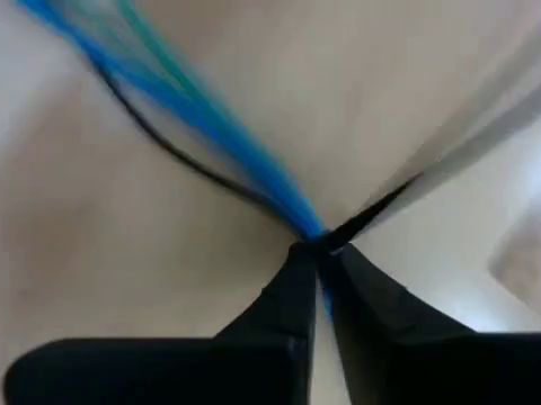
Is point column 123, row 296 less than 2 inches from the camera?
no
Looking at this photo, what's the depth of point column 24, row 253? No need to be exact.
Looks like 4 inches.
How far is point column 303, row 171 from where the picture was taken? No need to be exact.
I'd say 4 inches.
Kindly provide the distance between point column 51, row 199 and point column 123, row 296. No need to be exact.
About 1 inch, straight-line.
